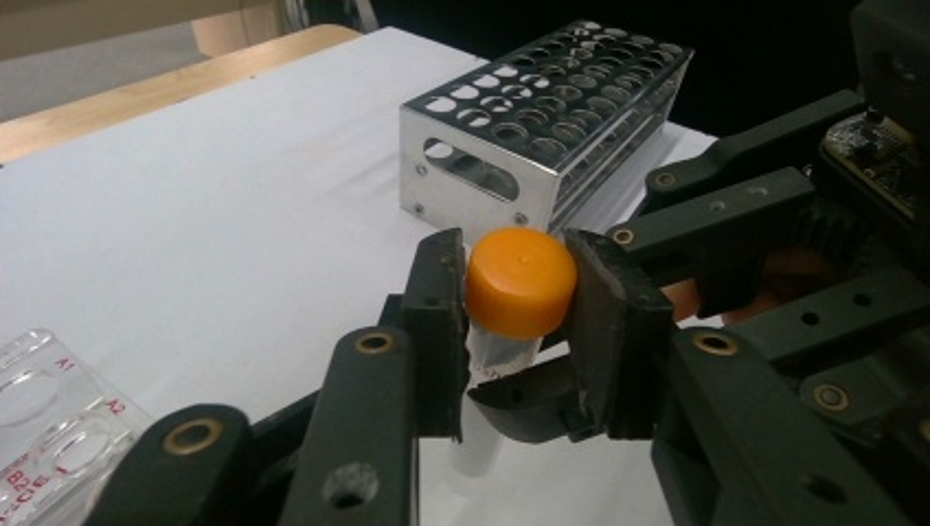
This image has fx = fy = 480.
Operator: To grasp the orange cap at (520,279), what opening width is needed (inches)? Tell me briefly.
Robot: The orange cap at (520,279) is roughly 0.8 inches across.
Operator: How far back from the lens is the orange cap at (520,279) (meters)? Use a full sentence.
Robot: Looking through the camera, the orange cap at (520,279) is about 0.093 meters away.
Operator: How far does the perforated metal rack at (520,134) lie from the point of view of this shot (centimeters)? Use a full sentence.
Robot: The z-distance from the camera to the perforated metal rack at (520,134) is 26.0 centimeters.
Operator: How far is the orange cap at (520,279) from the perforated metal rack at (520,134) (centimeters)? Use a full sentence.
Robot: The perforated metal rack at (520,134) lies at a distance from the orange cap at (520,279) of about 18.3 centimeters.
